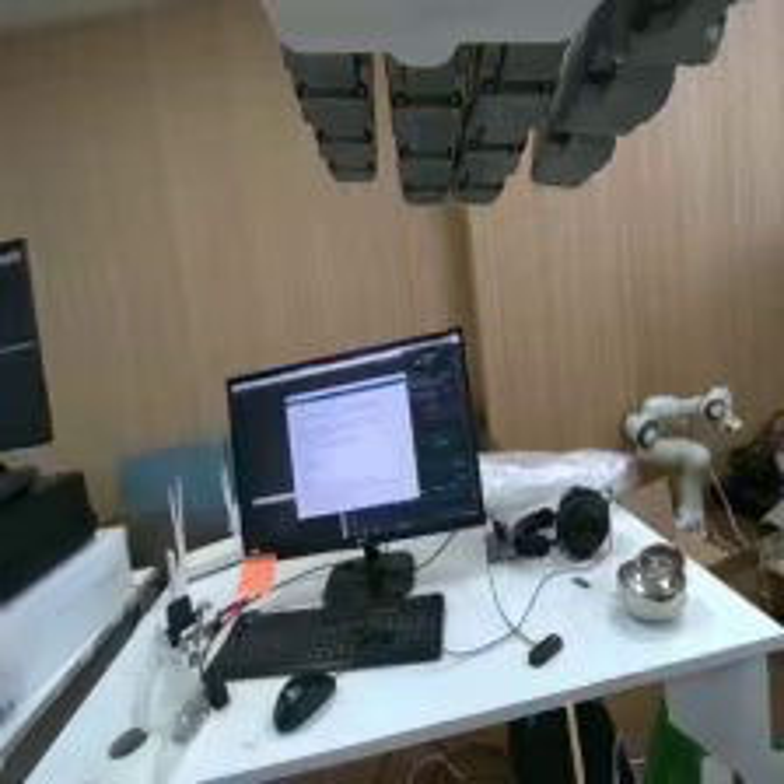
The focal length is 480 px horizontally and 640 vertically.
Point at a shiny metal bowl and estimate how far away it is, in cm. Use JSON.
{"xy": [652, 589], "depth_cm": 80.3}
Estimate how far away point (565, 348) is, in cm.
255.3
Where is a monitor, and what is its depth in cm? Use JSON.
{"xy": [355, 442], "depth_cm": 104.9}
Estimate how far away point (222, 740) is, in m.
0.74
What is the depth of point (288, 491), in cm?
105.6
